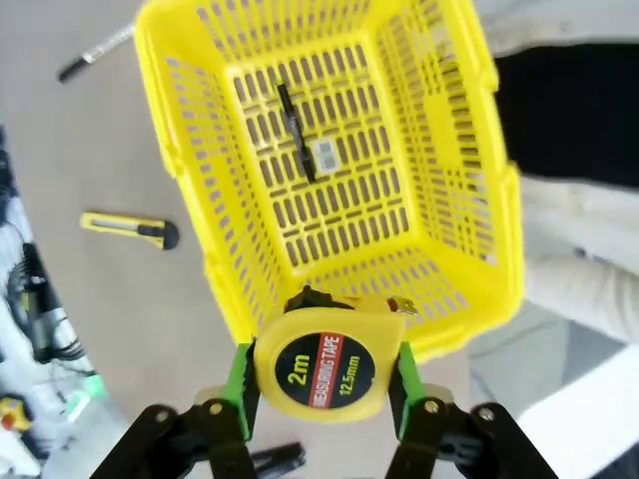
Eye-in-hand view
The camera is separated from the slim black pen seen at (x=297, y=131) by 40.9cm.
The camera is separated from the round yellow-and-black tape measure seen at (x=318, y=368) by 12.3cm.
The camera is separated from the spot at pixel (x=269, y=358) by 12.3cm.
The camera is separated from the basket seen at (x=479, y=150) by 28.3cm.
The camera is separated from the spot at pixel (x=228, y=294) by 27.3cm.
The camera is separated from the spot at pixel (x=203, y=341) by 49.2cm.
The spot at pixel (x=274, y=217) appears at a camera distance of 44.5cm.
